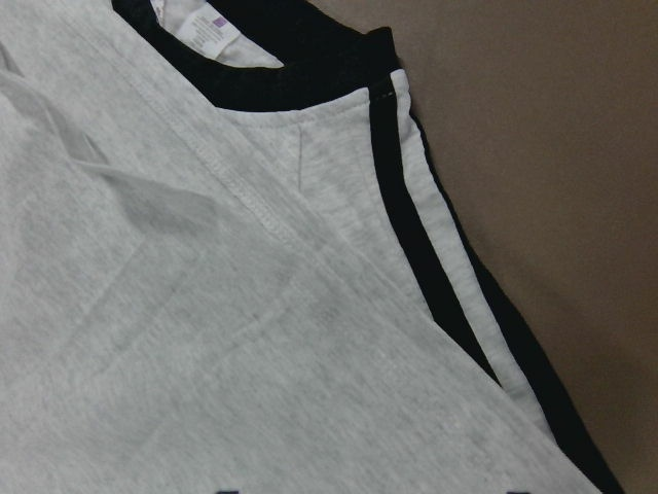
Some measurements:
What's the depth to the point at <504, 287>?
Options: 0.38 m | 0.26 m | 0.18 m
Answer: 0.18 m
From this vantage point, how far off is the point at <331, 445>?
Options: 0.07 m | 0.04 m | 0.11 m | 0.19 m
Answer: 0.19 m
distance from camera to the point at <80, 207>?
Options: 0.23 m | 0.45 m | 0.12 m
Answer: 0.23 m
